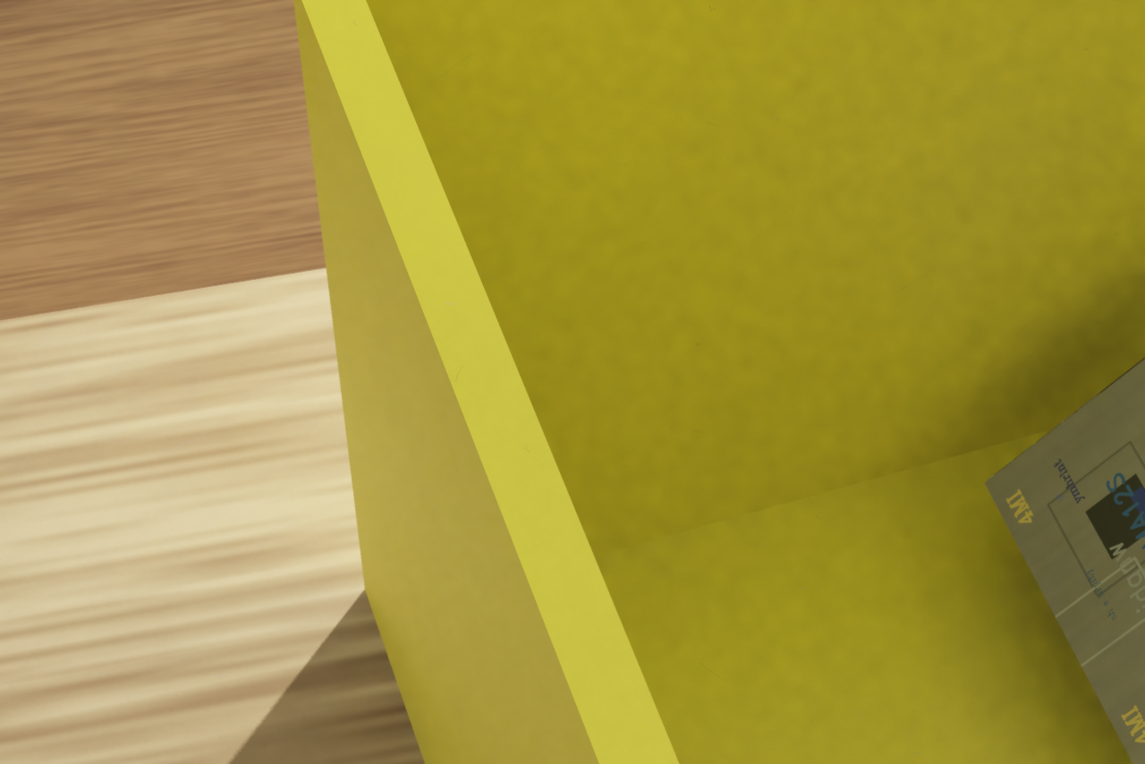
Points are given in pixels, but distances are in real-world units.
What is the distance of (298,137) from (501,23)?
1.273 meters

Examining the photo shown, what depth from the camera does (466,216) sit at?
18.67 inches

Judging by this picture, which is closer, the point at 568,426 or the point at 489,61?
the point at 489,61

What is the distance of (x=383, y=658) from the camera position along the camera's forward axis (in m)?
0.554

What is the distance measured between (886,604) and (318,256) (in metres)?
1.111

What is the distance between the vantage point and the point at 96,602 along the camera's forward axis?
22.17 inches

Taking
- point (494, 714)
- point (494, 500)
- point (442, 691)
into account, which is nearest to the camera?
point (494, 500)

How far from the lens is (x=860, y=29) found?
470mm

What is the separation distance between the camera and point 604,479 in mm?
546

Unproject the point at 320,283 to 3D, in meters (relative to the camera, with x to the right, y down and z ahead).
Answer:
(-0.056, -0.022, 0.616)

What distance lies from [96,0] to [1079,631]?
1351 millimetres

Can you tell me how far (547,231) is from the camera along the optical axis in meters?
0.484

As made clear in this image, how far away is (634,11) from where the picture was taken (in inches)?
17.70

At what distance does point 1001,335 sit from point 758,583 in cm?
7.0

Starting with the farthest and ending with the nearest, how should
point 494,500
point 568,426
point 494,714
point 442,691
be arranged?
point 568,426 > point 442,691 > point 494,714 > point 494,500

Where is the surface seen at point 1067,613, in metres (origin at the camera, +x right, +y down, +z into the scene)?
(0.094, 0.044, 0.527)

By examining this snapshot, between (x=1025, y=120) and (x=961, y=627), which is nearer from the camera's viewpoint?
(x=1025, y=120)

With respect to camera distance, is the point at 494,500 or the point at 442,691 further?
the point at 442,691

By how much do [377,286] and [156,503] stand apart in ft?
0.546

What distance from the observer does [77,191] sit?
1.675 metres

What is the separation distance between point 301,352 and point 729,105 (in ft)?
0.527

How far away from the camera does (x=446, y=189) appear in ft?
1.533

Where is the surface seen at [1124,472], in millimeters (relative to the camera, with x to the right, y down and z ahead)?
(105, 17, 528)
